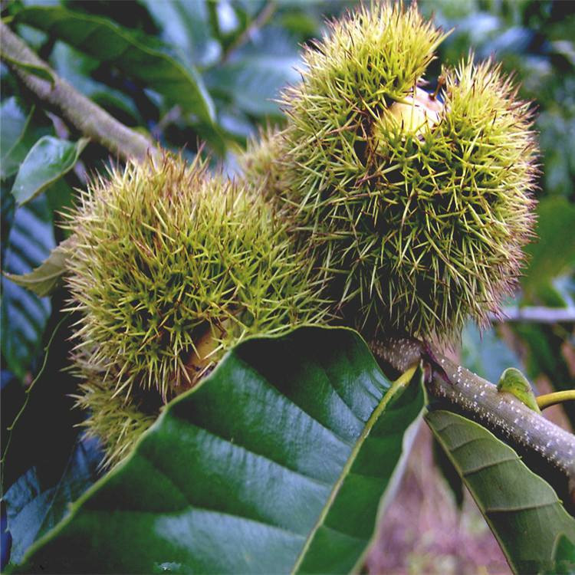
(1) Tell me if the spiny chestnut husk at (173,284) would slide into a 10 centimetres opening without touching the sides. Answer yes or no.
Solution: Yes.
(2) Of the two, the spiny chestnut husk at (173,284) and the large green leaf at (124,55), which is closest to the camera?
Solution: The spiny chestnut husk.
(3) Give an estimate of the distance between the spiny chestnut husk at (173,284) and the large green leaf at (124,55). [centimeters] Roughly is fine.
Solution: Around 13 centimetres.
